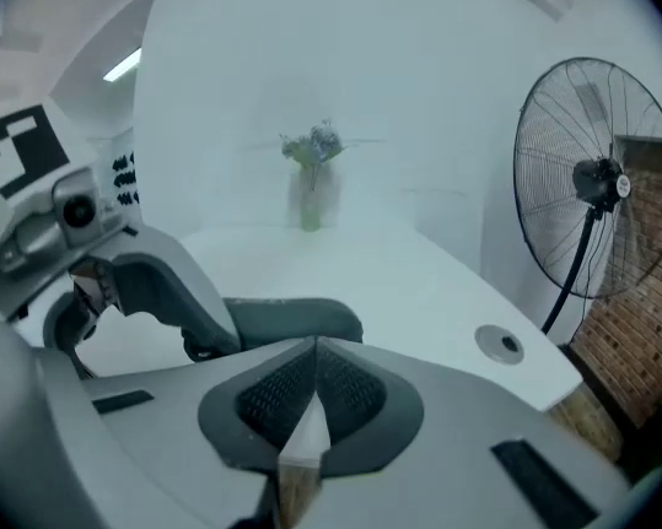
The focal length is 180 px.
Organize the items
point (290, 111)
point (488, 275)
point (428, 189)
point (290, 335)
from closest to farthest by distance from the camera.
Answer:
1. point (290, 335)
2. point (290, 111)
3. point (428, 189)
4. point (488, 275)

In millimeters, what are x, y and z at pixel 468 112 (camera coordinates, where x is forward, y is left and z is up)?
(447, -497, 519)

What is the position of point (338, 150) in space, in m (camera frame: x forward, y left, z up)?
(0.427, -0.022, 0.293)

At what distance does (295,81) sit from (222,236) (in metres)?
0.571

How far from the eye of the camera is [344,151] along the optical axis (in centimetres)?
53.2

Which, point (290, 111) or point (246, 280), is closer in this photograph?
point (246, 280)

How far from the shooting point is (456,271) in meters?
0.339

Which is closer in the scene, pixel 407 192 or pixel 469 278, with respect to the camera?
pixel 469 278

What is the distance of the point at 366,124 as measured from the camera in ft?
1.621

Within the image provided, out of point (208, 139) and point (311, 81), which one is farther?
point (208, 139)

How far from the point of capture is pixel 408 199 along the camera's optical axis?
590 mm

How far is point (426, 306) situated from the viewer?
10.00 inches

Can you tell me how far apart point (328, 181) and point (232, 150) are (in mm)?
361

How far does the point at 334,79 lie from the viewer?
1.408 feet

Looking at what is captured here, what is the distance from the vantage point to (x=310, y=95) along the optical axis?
1.490 feet

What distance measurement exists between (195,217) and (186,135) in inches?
13.18

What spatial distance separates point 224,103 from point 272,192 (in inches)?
15.00

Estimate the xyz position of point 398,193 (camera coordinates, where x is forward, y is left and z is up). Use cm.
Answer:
(58.3, -23.1, 23.7)

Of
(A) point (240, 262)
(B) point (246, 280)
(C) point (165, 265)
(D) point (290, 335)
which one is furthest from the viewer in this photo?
(A) point (240, 262)

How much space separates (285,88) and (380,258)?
612 mm

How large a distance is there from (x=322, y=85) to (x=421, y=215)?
0.554 metres

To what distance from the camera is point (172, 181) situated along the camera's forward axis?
564 millimetres

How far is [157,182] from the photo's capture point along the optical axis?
1.845ft
